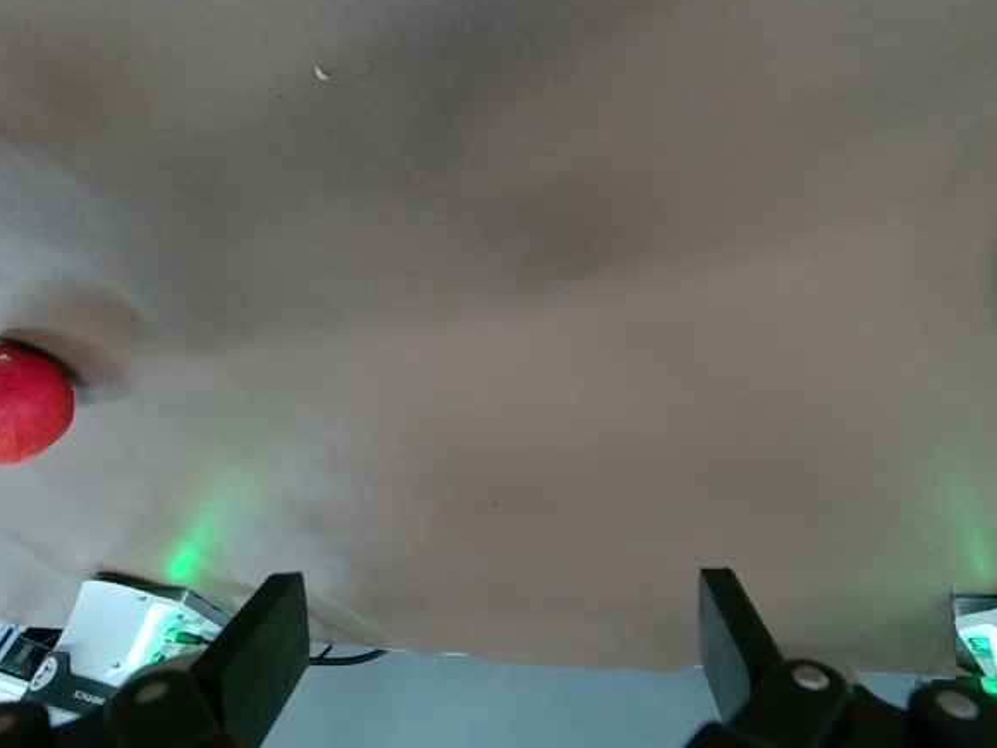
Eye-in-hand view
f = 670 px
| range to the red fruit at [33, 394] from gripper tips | 41.3 centimetres. |
